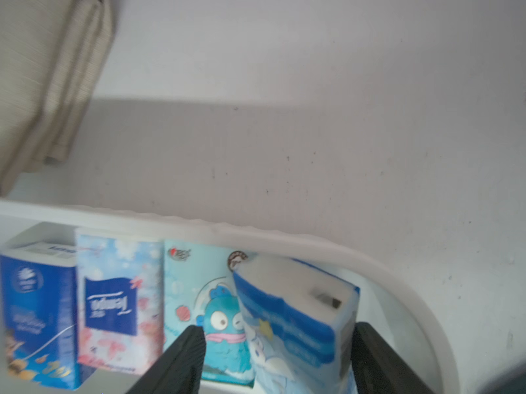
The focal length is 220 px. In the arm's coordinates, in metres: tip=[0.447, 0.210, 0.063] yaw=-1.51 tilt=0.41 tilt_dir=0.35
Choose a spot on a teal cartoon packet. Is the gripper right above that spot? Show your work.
Teal cartoon packet: pixel (201, 290)
Where the gripper would land: (269, 331)
Error right in the image ≈ -0.033 m
Error up in the image ≈ 0.012 m
Image right, in the arm's axes = (cos(yaw), sin(yaw)) = (cos(-1.51), sin(-1.51)) = (0.061, -0.998)
Image up, in the arm's axes = (-sin(yaw), cos(yaw)) = (0.998, 0.061)
Move = error right × image right + error up × image up = -0.033 × (0.061, -0.998) + 0.012 × (0.998, 0.061) = (0.010, 0.034) m
New position = tip + move = (0.447, 0.210) + (0.010, 0.034) = (0.457, 0.244) m
Length of the move = √(0.010² + 0.034²) = 0.035 m
Lined up (within 0.02 m)? 0.035 ≥ 0.02, so no
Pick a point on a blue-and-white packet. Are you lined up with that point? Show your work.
Blue-and-white packet: pixel (297, 307)
Where the gripper would land: (269, 331)
Error right in the image ≈ 0.010 m
Error up in the image ≈ 0.021 m
Image right, in the arm's axes = (cos(yaw), sin(yaw)) = (cos(-1.51), sin(-1.51)) = (0.061, -0.998)
Image up, in the arm's axes = (-sin(yaw), cos(yaw)) = (0.998, 0.061)
Move = error right × image right + error up × image up = 0.010 × (0.061, -0.998) + 0.021 × (0.998, 0.061) = (0.022, -0.009) m
New position = tip + move = (0.447, 0.210) + (0.022, -0.009) = (0.469, 0.201) m
Length of the move = √(0.022² + (-0.009)²) = 0.024 m
Lined up (within 0.02 m)? 0.024 ≥ 0.02, so no
